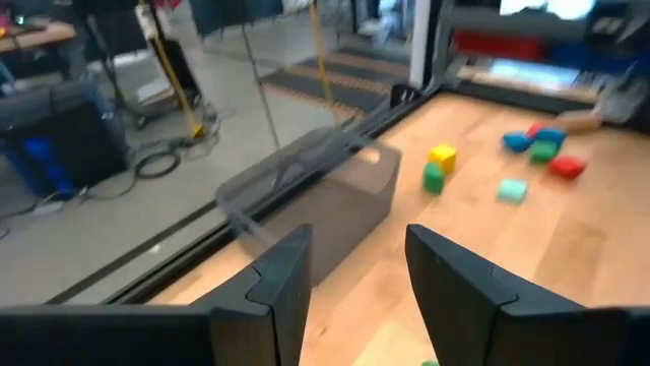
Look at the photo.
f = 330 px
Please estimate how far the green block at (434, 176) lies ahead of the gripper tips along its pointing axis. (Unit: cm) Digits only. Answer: 32.8
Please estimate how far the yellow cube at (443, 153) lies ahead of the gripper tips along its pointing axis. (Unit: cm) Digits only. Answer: 37.7
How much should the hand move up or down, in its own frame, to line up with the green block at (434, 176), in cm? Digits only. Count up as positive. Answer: -8.4
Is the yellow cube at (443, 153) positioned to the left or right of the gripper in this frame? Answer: right
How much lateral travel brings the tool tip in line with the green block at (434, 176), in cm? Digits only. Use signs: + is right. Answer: 13.3
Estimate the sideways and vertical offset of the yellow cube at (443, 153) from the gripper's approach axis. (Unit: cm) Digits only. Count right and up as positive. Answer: 15.9, -6.4
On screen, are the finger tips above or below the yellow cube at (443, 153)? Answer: below
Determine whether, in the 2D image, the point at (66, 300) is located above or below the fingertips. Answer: below
